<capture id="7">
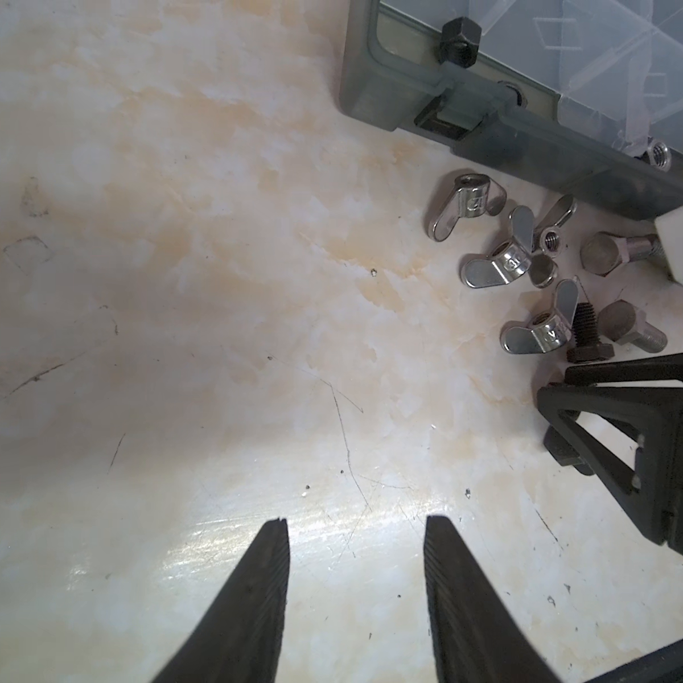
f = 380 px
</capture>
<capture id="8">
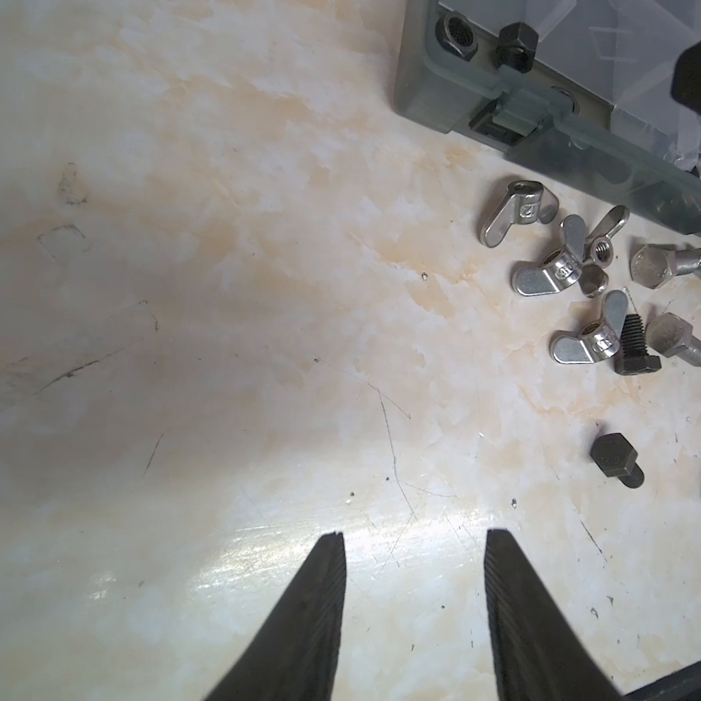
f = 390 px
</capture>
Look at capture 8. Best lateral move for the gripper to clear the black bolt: left.
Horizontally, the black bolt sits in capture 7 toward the right.
